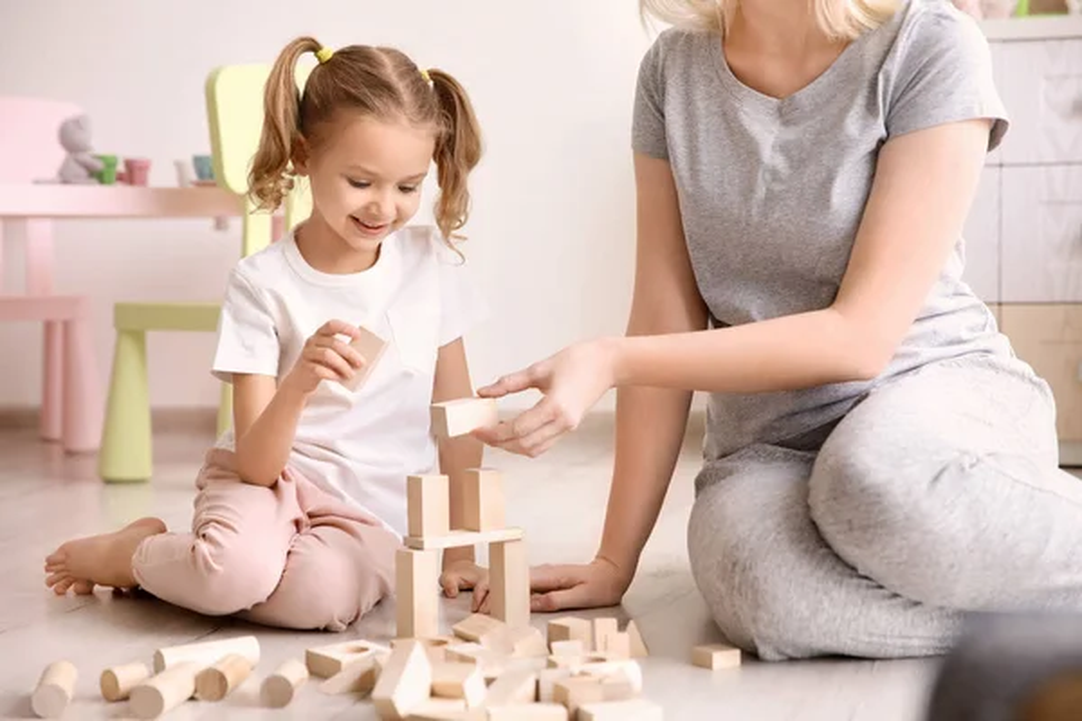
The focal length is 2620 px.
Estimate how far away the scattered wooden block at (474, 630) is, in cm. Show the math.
Opposite edges: (452, 629), (504, 623)
True size ≈ 4.4 cm
Size in pixels = sqrt((504 - 452)^2 + (629 - 623)^2) = 52 px
Depth = focal length * true size / size in pixels = 2620 * 4.4 / 52 = 221.7 cm
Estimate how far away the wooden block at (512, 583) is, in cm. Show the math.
Opposite edges: (507, 540), (510, 626)
True size ≈ 7.3 cm
Size in pixels = sqrt((510 - 507)^2 + (626 - 540)^2) = 86 px
Depth = focal length * true size / size in pixels = 2620 * 7.3 / 86 = 222.4 cm
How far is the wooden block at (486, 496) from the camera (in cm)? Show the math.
Opposite edges: (483, 469), (483, 531)
True size ≈ 5.3 cm
Size in pixels = 531 - 469 = 62 px
Depth = focal length * true size / size in pixels = 2620 * 5.3 / 62 = 224.0 cm
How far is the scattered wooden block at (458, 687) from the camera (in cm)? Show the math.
Opposite edges: (430, 685), (486, 685)
True size ≈ 4.1 cm
Size in pixels = 486 - 430 = 56 px
Depth = focal length * true size / size in pixels = 2620 * 4.1 / 56 = 191.8 cm
